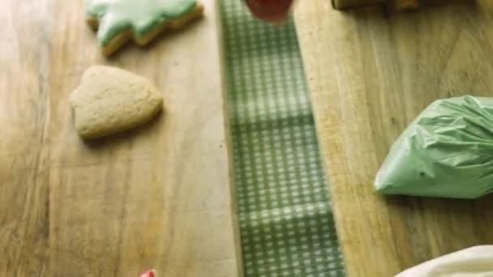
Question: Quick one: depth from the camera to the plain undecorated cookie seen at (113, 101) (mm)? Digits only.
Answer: 596

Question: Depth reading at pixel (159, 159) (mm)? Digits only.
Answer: 587

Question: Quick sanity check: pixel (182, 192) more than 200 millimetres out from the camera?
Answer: yes

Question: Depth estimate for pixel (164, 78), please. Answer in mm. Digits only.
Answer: 616

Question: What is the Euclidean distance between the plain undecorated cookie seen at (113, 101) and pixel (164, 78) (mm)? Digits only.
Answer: 43

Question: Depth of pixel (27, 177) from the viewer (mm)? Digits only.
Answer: 594

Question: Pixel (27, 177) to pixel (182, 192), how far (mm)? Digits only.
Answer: 111

